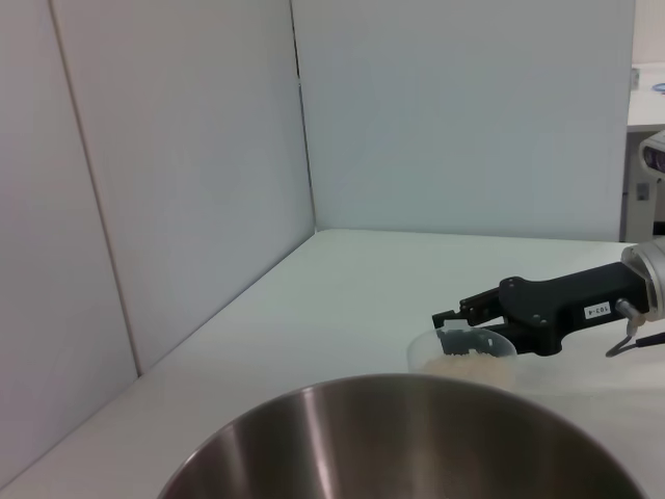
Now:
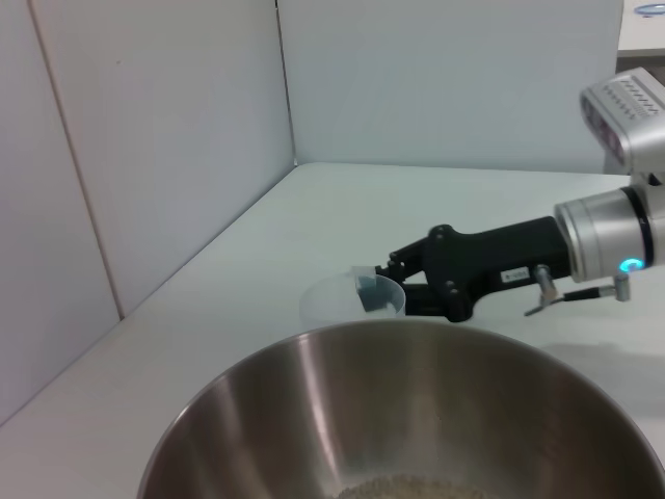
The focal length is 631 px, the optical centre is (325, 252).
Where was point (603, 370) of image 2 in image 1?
[610, 434]
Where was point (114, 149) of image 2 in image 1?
[142, 212]
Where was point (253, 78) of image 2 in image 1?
[276, 149]
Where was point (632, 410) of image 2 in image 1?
[638, 474]
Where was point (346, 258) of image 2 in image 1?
[360, 320]
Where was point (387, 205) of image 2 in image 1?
[402, 269]
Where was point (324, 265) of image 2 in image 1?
[339, 326]
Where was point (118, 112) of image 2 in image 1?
[148, 179]
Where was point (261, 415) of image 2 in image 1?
[265, 466]
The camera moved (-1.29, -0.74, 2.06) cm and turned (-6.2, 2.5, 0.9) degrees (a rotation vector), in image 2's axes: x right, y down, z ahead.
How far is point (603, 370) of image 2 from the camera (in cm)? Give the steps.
In image 1: (610, 434)
Lens distortion: small
With the camera's turn undone = (610, 434) rotated by (6.2, -2.5, -0.9) degrees = (573, 355)
Parallax in x = 573 - 603 = -30 px
Pixels from centre = 573 - 325 = 248 px
Depth = (focal length * move right - pixels from centre * move ahead) / parallax = (631 * (-1.29) - 248 * 2.06) / (-30) = (-813.99 - 510.88) / (-30) = -1324.87 / (-30) = 44.2 cm
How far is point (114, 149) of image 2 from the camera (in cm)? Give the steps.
In image 1: (142, 212)
Lens distortion: small
With the camera's turn undone = (142, 212) rotated by (6.2, -2.5, -0.9) degrees = (108, 145)
Parallax in x = 108 - 114 = -6 px, too small to triangulate
Depth ≈ 53.0 cm
